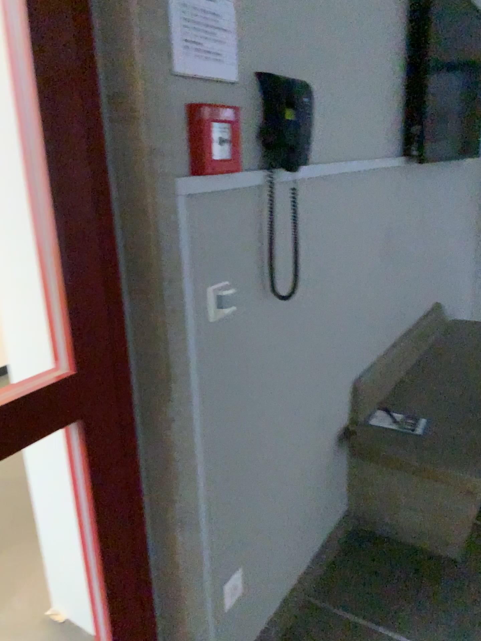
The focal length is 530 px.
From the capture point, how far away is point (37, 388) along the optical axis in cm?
91

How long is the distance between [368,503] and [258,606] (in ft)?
2.14

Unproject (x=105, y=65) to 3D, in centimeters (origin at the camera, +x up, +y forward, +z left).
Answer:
(42, 90, 23)

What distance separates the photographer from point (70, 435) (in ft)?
3.35

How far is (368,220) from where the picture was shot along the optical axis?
2.13 metres

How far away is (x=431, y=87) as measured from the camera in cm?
360

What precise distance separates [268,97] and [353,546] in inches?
64.9

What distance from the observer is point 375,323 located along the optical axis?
2.37 m

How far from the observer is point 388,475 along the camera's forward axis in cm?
203

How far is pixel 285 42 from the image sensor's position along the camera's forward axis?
140 cm

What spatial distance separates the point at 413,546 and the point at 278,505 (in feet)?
2.22

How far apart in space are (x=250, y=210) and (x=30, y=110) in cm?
62

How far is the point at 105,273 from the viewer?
0.99 meters

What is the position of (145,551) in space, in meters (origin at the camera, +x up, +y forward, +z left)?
(-0.53, 1.20, 0.21)

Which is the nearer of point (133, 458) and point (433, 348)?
point (133, 458)

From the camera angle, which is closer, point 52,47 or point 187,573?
point 52,47

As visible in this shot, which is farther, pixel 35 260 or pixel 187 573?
pixel 187 573

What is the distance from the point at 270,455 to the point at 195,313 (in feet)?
2.08

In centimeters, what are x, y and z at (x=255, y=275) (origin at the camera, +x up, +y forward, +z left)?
(10, 141, -4)

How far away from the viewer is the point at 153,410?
3.58 ft

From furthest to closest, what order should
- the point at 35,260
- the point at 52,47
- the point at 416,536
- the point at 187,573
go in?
1. the point at 416,536
2. the point at 187,573
3. the point at 35,260
4. the point at 52,47

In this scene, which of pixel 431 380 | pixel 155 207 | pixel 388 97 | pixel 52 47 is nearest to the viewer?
pixel 52 47

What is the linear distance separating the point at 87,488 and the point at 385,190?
1.77m
